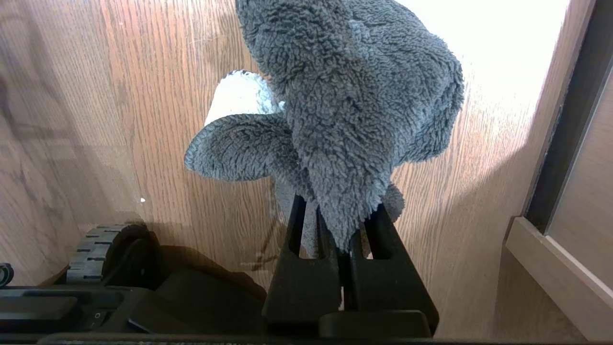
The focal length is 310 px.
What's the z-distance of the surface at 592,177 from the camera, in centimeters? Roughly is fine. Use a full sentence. Along the camera's viewing axis, the surface at 592,177 is 37 cm out.
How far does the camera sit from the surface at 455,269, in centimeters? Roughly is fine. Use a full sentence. The surface at 455,269 lies at roughly 55 cm from the camera.
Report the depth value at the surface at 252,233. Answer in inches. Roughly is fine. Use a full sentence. From the lens, the surface at 252,233 is about 21 in away.
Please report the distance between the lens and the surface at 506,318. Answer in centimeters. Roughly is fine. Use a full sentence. In camera coordinates, the surface at 506,318 has a depth of 59 cm.
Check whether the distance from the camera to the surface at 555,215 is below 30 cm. No
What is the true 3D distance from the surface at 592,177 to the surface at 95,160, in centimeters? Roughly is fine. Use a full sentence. The surface at 95,160 lies at a distance from the surface at 592,177 of about 69 cm.
